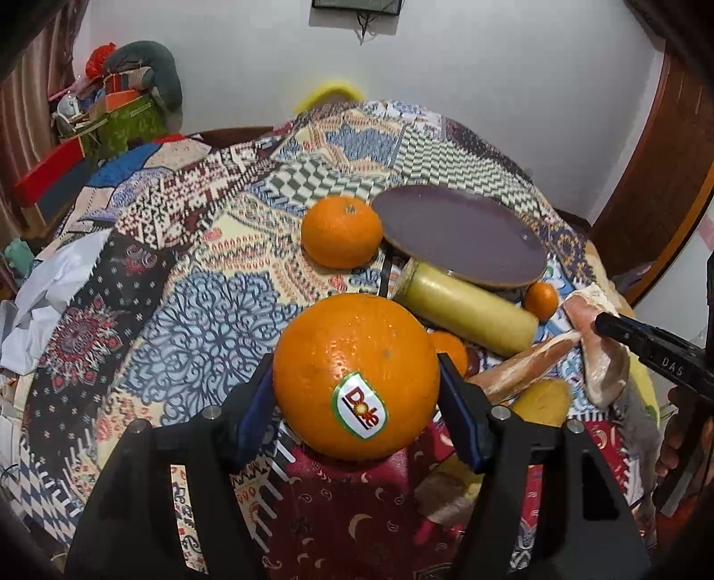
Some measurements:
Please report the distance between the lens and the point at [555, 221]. 38.1 cm
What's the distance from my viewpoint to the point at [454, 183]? 38.2 cm
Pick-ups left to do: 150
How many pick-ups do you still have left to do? I have 150 pick-ups left to do.
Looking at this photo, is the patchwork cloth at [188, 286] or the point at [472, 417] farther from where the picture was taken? the patchwork cloth at [188, 286]
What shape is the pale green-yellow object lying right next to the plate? A cylinder
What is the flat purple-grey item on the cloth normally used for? It is normally used for serving or holding food.
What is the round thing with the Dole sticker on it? An orange
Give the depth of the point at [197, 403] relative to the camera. 11.8 cm
